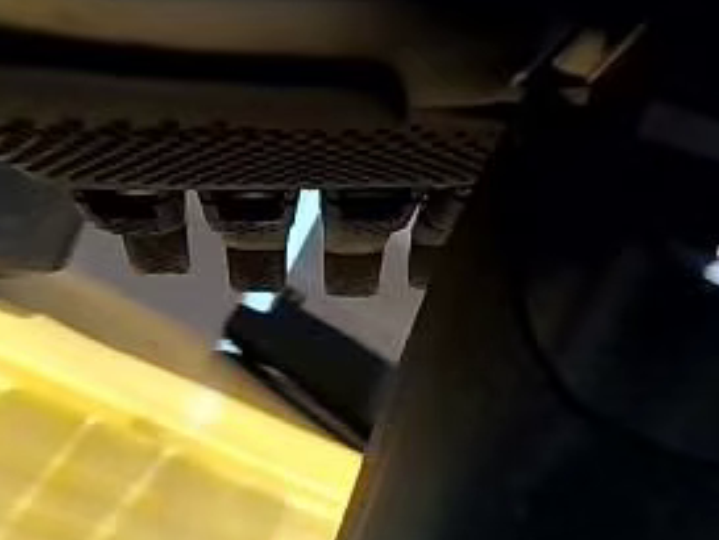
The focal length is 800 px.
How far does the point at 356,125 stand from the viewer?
7.1 centimetres

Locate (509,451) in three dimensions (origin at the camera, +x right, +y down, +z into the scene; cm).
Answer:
(1.1, 1.4, 6.0)

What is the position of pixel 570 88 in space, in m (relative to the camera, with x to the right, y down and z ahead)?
(0.017, -0.014, 0.065)

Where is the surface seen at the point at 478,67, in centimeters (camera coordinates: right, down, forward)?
(0.9, -1.5, 6.2)

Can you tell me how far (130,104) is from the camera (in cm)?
6.8

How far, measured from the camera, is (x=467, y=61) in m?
0.061

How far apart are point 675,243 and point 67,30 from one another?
0.045 m

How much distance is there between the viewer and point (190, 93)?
0.213 feet

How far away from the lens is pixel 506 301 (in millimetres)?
61

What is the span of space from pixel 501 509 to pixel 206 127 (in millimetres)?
42

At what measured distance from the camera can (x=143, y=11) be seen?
0.185 feet

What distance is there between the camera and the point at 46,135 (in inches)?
3.05

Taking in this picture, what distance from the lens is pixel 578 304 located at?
5.7 cm

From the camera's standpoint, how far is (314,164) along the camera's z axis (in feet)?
0.275
